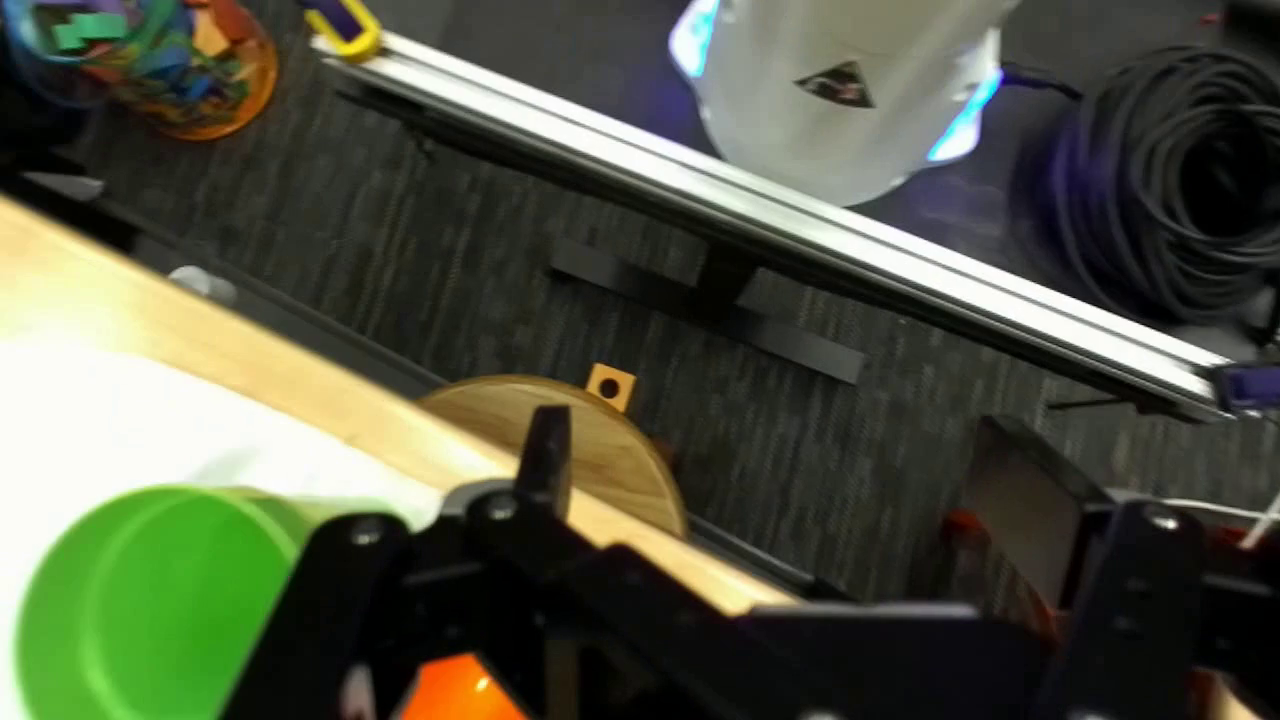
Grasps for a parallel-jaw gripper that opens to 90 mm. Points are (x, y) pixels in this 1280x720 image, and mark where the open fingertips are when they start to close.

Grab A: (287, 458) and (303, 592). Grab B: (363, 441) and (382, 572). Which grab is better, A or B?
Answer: A

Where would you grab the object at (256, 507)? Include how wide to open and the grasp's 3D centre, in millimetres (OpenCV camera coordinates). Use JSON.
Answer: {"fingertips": [[235, 542], [273, 475]], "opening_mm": 21, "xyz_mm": [-111, 43, 210]}

